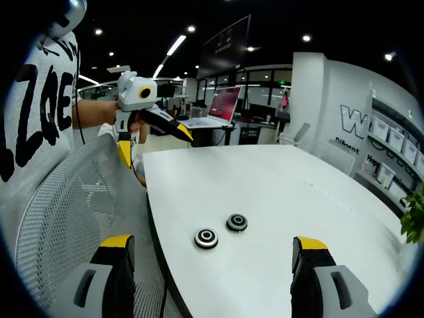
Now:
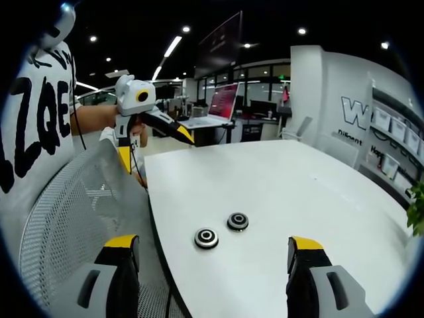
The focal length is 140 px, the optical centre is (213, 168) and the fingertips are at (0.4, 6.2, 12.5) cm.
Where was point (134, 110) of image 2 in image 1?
[136, 106]
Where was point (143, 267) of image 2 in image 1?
[138, 267]
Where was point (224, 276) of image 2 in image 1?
[224, 276]
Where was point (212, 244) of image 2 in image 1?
[212, 244]
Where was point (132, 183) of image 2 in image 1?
[130, 179]
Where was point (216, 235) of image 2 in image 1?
[216, 235]
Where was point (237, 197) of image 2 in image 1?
[236, 198]
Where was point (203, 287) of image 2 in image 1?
[203, 286]
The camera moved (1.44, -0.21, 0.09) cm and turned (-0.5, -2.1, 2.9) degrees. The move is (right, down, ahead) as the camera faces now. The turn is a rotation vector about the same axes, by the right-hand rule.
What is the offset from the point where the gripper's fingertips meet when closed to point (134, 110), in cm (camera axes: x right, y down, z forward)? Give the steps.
Match in image 1: (136, 106)
Lens distortion: too large to triangulate
Depth ≈ 22.7 cm
Right of the camera ≈ -15.5 cm
Down from the camera ≈ -11.5 cm
Offset = (right, down, depth) − fingertips = (-15.5, -11.5, 22.7) − (0.4, 6.2, 12.5) = (-15.9, -17.7, 10.2) cm
If I closed now, would that point be between the fingertips? no
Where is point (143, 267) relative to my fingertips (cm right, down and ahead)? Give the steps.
Match in image 1: (138, 267)
Lens distortion: too large to triangulate
Depth ≈ 15.9 cm
Right of the camera ≈ -11.0 cm
Down from the camera ≈ 15.6 cm
Offset = (right, down, depth) − fingertips = (-11.0, 15.6, 15.9) − (0.4, 6.2, 12.5) = (-11.4, 9.4, 3.4) cm
If I closed now, would that point be between the fingertips? no
